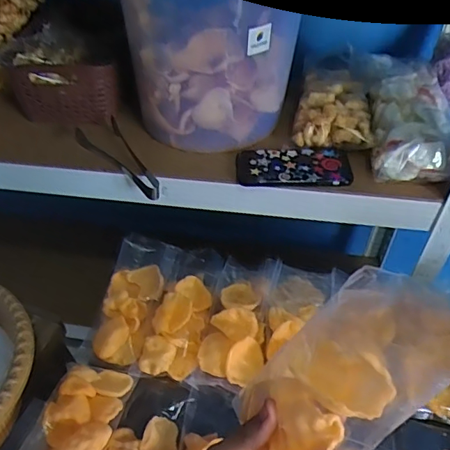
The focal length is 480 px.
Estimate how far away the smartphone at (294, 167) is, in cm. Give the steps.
Edges: (235, 167), (351, 168)
Actual size across the view ≈ 15.7 cm
Size in the image = √((351 - 235)² + (168 - 167)²) = 116 px
Distance = focal length · actual size / size in the image = 480 · 15.7 / 116 = 65.0 cm
